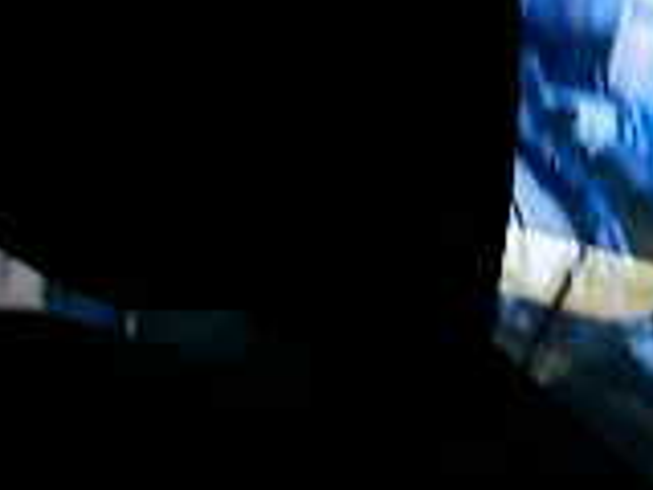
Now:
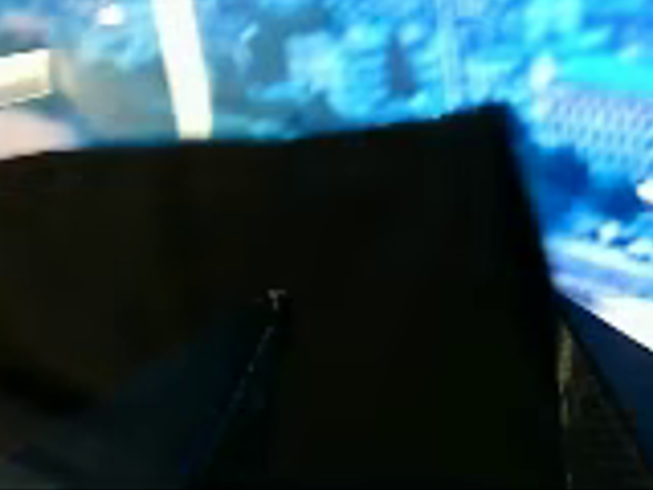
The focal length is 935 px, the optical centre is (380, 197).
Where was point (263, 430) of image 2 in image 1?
on the gripper
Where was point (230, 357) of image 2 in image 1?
on the gripper
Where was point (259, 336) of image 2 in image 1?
on the gripper
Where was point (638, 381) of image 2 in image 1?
on the gripper
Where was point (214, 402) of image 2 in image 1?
on the gripper
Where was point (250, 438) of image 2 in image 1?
on the gripper
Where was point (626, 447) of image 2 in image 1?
on the gripper
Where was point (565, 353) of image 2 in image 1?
on the gripper
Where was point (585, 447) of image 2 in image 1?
on the gripper
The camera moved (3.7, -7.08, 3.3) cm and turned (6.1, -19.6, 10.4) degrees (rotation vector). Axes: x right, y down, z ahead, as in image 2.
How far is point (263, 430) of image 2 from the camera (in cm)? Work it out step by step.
Same point in image 1: it moves with the camera, so can't triangulate
Estimated depth ≈ 15.0 cm
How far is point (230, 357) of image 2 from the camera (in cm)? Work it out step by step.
Same point in image 1: it moves with the camera, so can't triangulate
Estimated depth ≈ 13.5 cm
